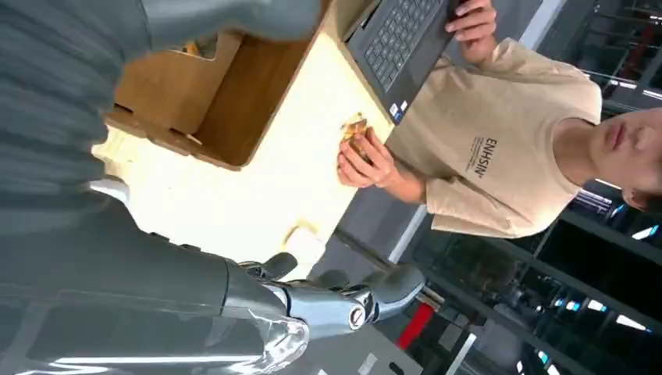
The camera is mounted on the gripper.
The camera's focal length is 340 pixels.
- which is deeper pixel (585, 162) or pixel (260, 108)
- Pixel (585, 162).
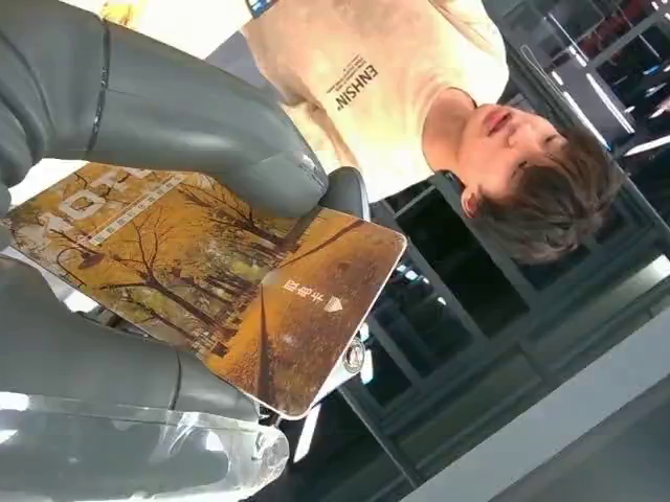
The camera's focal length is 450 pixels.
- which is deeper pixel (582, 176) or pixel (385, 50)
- Pixel (385, 50).
